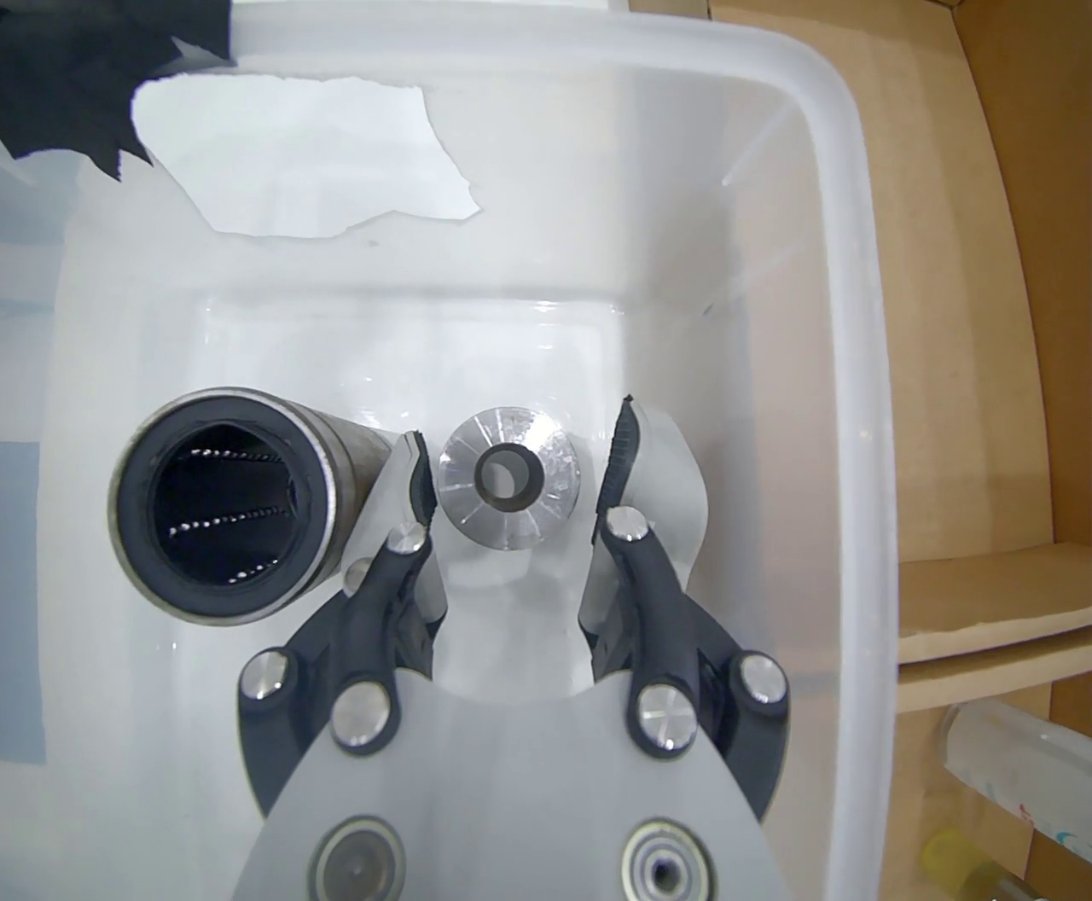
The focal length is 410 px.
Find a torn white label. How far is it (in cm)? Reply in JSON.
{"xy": [290, 158], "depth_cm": 9.4}
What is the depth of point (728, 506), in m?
0.10
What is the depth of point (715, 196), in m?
0.10
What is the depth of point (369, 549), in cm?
9.1
